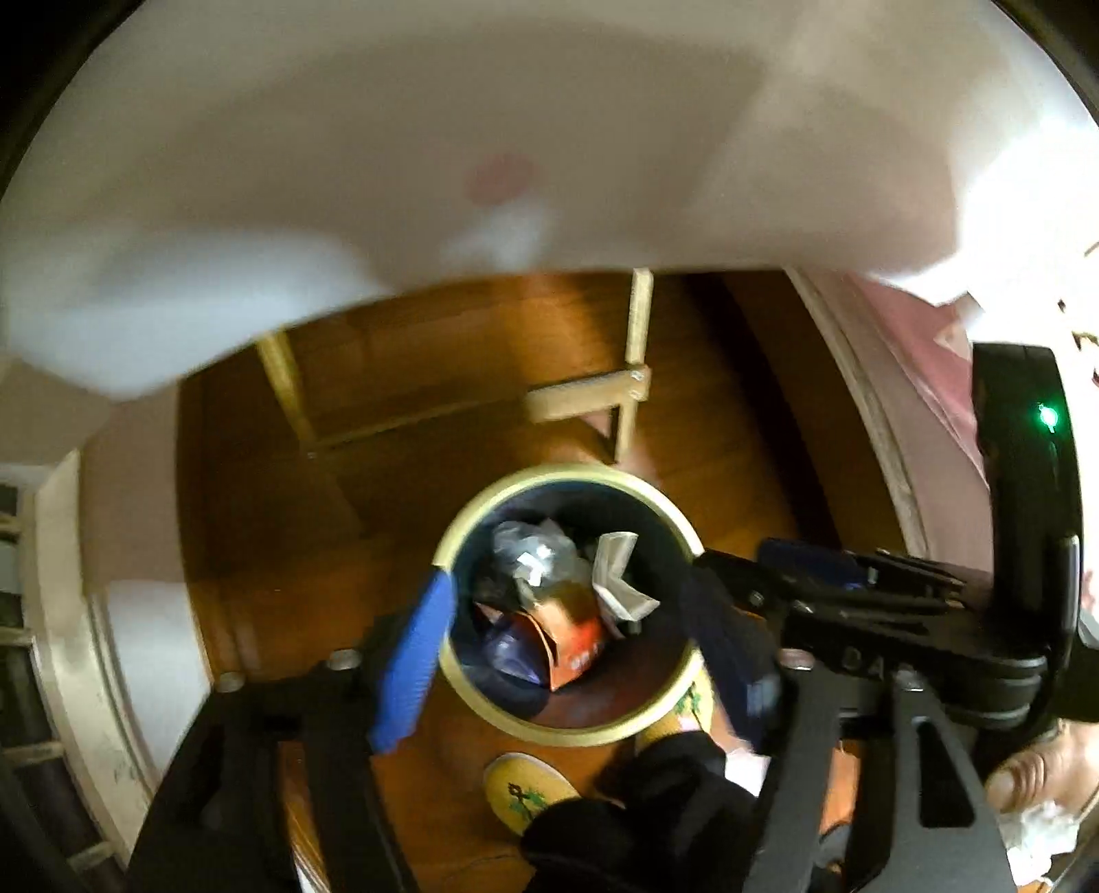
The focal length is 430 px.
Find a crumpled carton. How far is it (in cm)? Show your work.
Position in the image: (610, 587)
Endpoints: (604, 533), (636, 624)
Size in the image = √((636 - 604)² + (624 - 533)²) = 96 px
Real size ≈ 9.9 cm
Depth = focal length · real size / size in the image = 430 · 9.9 / 96 = 44.3 cm
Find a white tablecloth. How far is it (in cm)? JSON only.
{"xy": [481, 152], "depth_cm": 4.7}
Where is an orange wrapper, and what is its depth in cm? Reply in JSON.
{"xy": [571, 632], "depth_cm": 41.5}
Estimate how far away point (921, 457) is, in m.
0.334
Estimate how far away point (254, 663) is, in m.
0.434
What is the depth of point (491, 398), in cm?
43.5
